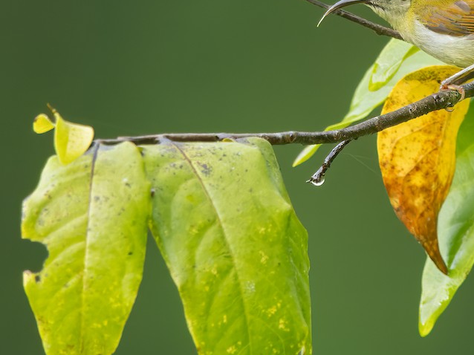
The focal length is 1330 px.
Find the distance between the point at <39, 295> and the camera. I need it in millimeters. 380
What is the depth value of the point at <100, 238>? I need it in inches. 15.2
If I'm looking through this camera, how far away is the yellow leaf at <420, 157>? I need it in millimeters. 469
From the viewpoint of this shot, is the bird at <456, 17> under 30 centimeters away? Nope.
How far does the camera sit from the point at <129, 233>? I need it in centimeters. 38.8
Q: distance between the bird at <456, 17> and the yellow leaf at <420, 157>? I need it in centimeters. 11.3
